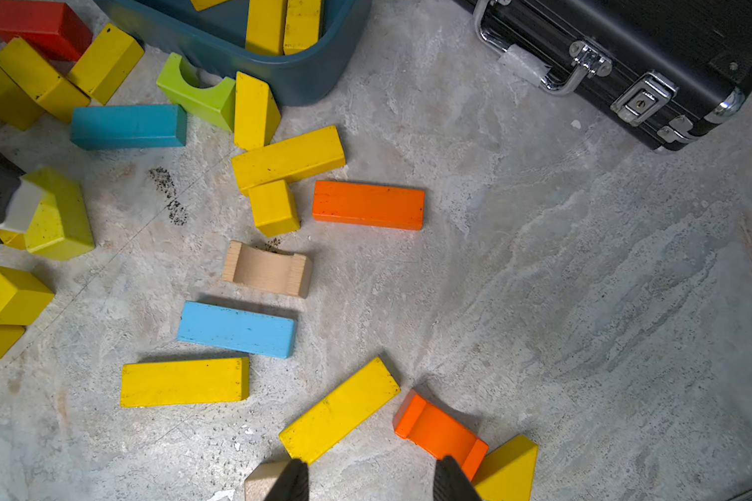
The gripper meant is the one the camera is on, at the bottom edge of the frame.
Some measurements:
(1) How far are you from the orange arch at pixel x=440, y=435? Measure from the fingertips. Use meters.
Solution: 0.168
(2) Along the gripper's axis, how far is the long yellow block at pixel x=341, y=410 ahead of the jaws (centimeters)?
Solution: 12.2
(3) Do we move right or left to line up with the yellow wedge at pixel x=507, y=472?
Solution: right
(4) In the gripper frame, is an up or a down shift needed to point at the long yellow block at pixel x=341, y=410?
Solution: down
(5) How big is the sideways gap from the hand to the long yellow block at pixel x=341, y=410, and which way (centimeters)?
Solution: left 1.5
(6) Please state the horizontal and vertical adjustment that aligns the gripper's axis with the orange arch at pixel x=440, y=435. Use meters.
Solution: right 0.057 / down 0.112
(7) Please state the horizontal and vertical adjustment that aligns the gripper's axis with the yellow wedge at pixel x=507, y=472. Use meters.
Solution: right 0.100 / down 0.122
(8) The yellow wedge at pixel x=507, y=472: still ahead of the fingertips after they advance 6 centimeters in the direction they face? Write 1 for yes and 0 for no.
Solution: 1
